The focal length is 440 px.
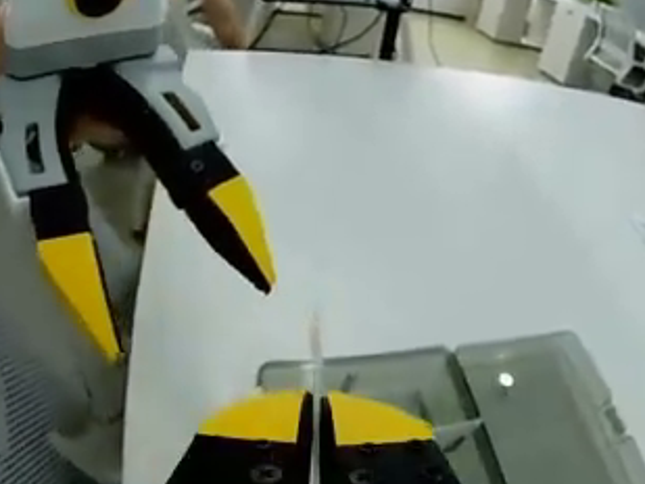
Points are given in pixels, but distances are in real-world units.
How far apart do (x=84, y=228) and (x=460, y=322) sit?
0.921 feet

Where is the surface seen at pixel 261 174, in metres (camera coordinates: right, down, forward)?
(-0.062, -0.069, 0.447)

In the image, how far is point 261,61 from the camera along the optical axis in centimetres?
68.7

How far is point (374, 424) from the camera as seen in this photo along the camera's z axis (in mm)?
93

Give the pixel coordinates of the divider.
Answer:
(312, 376)

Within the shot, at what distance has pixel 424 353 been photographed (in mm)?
255

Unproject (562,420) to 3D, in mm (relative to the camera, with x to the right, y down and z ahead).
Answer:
(156, 121, 243)

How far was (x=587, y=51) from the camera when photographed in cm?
298.2

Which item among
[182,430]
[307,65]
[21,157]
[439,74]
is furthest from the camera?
[439,74]

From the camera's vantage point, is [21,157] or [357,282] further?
[357,282]

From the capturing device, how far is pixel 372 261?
0.373m

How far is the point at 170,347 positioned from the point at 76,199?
163 millimetres

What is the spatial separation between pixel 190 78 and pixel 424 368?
1.766 feet

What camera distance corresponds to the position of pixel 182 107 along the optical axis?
0.190 meters

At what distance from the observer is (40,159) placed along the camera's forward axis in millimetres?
146

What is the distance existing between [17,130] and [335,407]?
6.16 inches

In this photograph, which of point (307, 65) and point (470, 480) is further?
point (307, 65)

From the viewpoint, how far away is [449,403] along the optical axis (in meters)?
0.252
